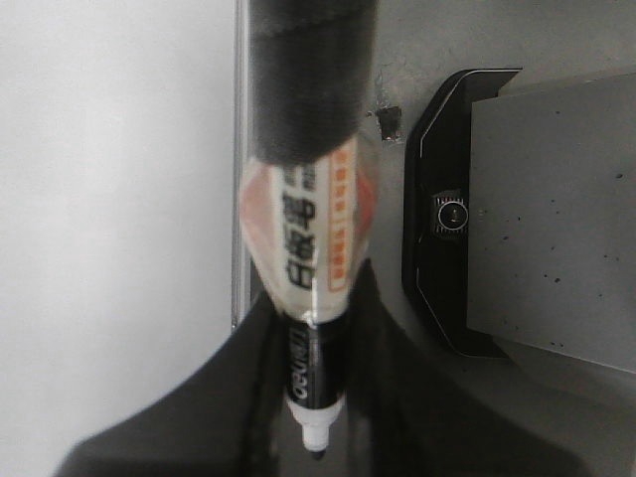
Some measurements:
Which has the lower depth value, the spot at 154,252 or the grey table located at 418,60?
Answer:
the spot at 154,252
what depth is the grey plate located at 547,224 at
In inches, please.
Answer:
24 in
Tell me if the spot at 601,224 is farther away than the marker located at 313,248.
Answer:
yes
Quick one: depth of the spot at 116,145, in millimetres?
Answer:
241 mm
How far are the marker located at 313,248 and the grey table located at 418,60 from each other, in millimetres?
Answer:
954 mm
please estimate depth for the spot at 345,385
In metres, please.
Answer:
0.11 m
